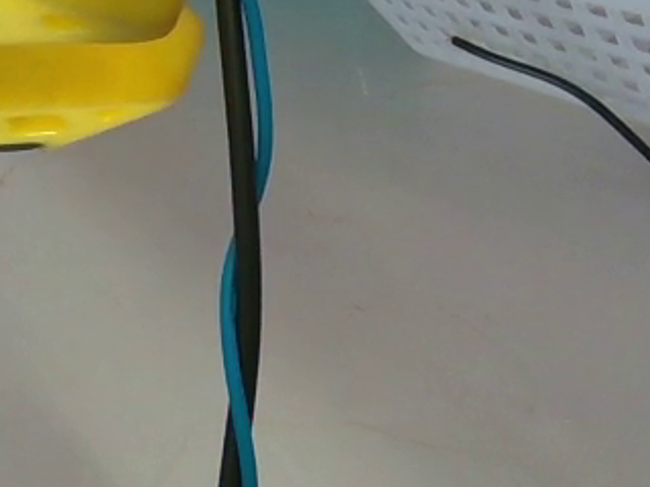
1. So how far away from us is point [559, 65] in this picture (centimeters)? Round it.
27 centimeters.
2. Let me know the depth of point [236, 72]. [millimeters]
97 millimeters.
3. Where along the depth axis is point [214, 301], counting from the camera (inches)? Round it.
12 inches.
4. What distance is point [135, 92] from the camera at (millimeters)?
123 millimeters.
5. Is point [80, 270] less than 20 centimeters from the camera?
Nope.
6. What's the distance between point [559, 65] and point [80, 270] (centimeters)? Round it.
21 centimeters.
